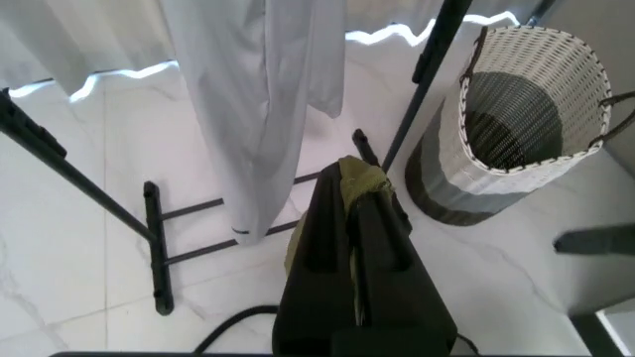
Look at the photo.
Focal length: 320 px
### Please report the distance between the lens and point column 238, row 32. I need it in m.
0.293 metres

### Relative to the camera, is point column 34, row 176 nearer than point column 213, row 85? Write 1 for yes and 0 for no.
0

### How far away from the viewer does point column 271, row 210 sit? I need it in m.
0.713 metres

### Point column 116, row 153 is how far from the camera? I need it in m.
1.050 metres

### distance from camera to point column 362, row 105? I need it in m.
1.208 metres

### How much distance separates the camera from point column 384, row 74? I need it in m.
1.287 metres

